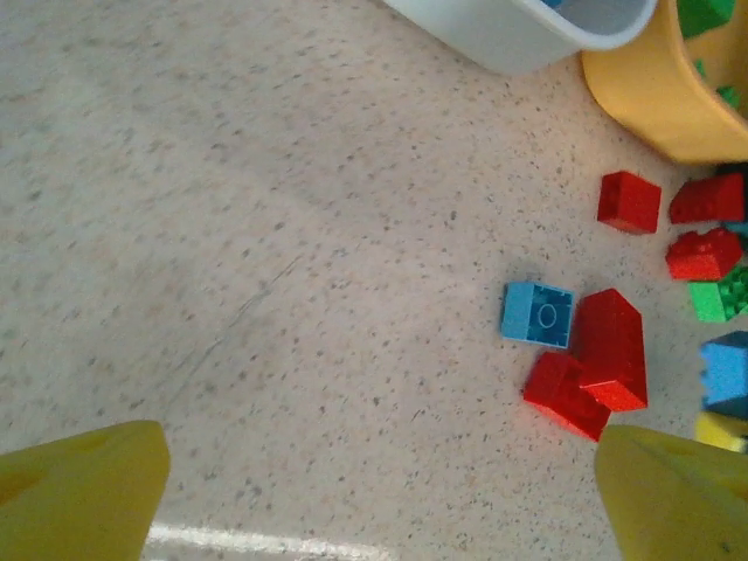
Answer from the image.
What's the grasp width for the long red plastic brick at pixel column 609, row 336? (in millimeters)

40 mm.

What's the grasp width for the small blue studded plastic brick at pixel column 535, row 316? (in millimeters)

37 mm.

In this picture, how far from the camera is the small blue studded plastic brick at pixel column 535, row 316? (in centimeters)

24.3 cm.

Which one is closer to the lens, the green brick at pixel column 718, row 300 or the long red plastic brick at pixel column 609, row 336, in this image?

The long red plastic brick.

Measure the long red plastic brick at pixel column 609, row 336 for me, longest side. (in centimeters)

6.9 cm.

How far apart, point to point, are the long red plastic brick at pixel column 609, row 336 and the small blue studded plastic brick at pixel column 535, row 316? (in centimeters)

4.8 cm.

